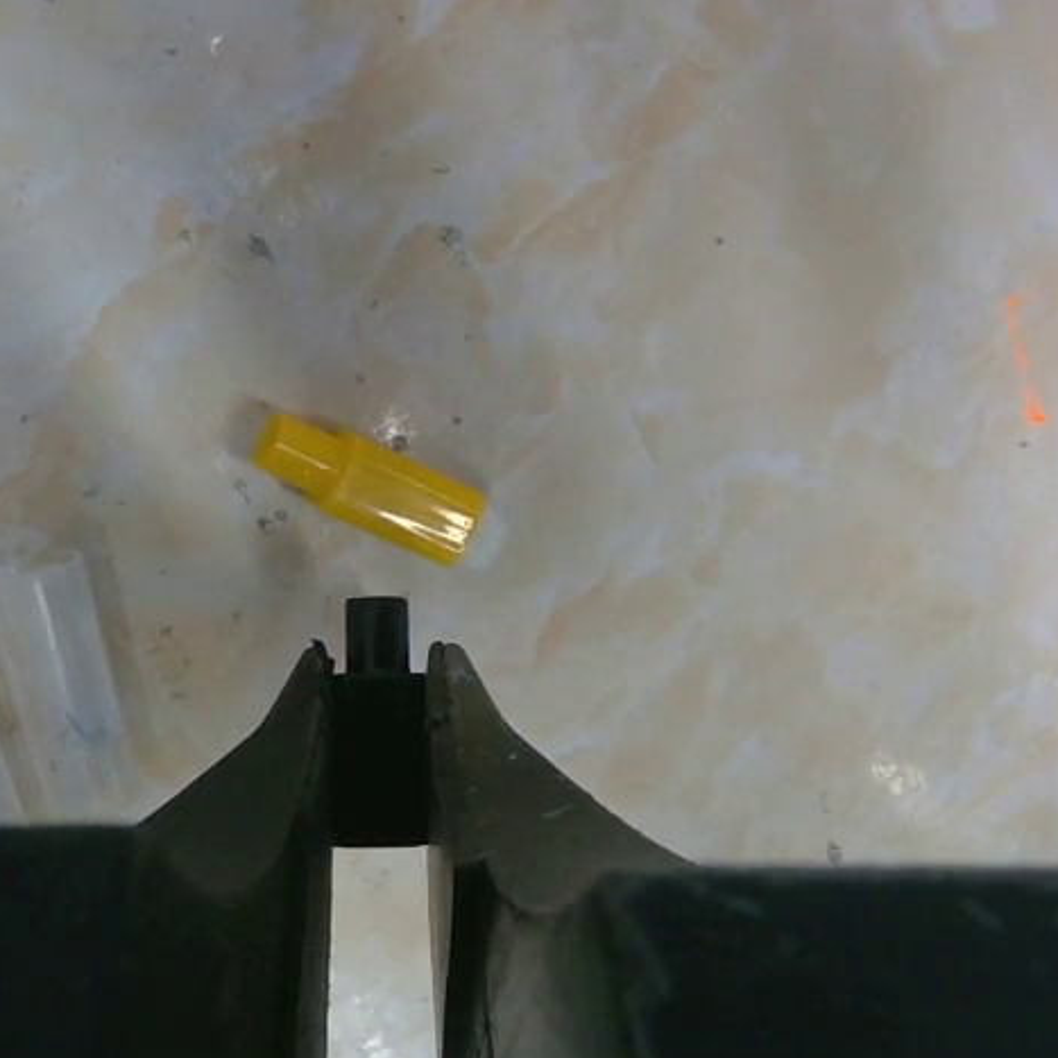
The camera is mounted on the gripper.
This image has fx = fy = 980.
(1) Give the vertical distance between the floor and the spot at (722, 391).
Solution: Roughly 0mm.
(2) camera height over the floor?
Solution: Roughly 145mm.
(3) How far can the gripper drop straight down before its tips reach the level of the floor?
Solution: Roughly 16mm.
